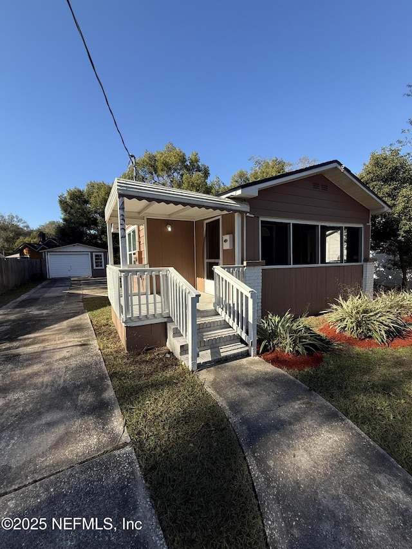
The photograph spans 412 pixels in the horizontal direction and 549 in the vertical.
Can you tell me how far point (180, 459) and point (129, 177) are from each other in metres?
21.7

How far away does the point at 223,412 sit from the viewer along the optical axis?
2.62 meters

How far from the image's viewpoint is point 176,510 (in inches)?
63.1

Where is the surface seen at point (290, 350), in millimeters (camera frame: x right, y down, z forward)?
(1445, 1296, 4078)

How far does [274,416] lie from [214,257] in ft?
14.6

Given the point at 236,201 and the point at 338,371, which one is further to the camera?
the point at 236,201

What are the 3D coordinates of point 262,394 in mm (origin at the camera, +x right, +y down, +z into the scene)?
(697, 1490, 2957)

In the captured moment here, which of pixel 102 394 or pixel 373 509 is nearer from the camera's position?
pixel 373 509

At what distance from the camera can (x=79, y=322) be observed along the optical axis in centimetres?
645

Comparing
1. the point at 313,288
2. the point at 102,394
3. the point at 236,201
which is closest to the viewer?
the point at 102,394

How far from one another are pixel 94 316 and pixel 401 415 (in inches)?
277

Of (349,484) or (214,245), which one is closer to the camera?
(349,484)

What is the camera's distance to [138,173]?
19.7 meters

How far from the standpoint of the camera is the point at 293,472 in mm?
1898

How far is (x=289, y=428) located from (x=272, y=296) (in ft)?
13.1

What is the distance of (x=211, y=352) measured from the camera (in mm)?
3947

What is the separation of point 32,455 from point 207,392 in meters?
1.80

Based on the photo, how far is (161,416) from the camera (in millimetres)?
2578

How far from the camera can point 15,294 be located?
12117mm

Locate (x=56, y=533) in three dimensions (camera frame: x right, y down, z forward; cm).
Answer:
(-92, 161, 148)

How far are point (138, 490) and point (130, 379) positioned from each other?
68.3 inches

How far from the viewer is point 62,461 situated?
2021 millimetres

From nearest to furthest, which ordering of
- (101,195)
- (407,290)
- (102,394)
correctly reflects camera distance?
(102,394), (407,290), (101,195)
